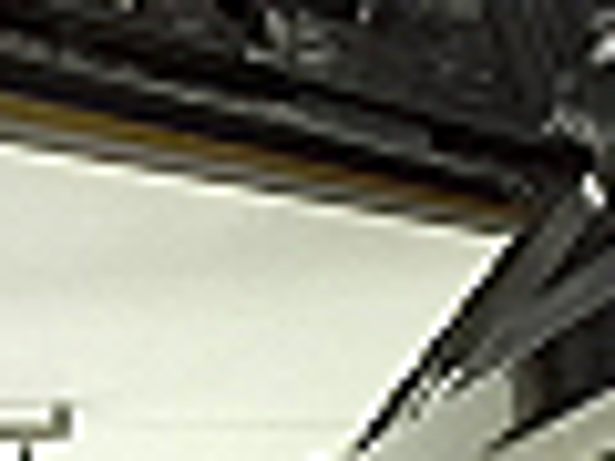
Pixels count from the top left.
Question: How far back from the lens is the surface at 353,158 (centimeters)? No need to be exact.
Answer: 76 cm.

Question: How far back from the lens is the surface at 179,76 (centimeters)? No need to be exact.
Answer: 67 cm.

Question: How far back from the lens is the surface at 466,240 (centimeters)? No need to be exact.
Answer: 84 cm.

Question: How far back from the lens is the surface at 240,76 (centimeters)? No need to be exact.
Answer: 70 cm.

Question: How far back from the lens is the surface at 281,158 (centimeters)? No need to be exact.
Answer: 73 cm.

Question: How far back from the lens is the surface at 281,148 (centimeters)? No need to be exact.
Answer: 73 cm.

